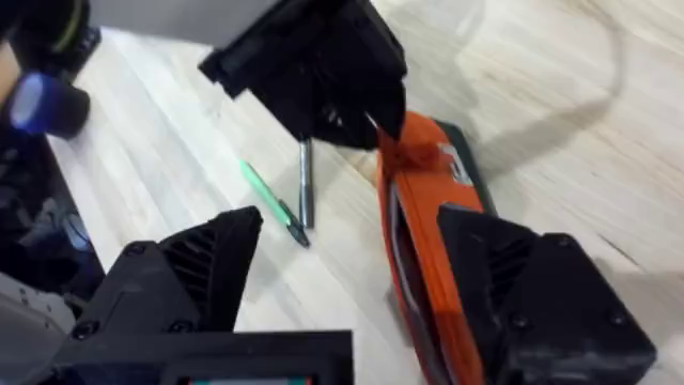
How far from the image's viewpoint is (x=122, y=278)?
0.129 metres

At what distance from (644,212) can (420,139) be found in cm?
16.5

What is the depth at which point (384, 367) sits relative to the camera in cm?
34.1

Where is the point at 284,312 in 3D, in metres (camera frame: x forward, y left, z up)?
(0.401, 0.063, -0.129)

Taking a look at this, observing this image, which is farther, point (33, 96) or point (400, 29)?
point (33, 96)

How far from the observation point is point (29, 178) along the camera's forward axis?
255.5cm

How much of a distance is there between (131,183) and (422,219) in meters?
0.485

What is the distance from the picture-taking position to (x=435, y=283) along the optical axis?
234 mm

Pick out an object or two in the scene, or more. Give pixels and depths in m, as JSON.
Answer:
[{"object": "bag", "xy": [421, 203], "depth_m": 0.259}]

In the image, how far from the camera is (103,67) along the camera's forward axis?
2.258ft

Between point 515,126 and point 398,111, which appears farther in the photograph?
point 515,126

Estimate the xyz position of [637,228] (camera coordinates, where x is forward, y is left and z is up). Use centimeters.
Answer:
(27.6, -20.6, -2.9)

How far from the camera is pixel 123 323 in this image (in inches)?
4.36

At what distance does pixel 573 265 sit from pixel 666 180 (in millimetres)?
213

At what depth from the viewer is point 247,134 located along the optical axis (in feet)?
1.583

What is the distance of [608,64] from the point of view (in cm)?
30.7

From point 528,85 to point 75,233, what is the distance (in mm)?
1236

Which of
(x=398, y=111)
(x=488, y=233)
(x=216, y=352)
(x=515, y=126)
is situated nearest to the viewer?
(x=216, y=352)
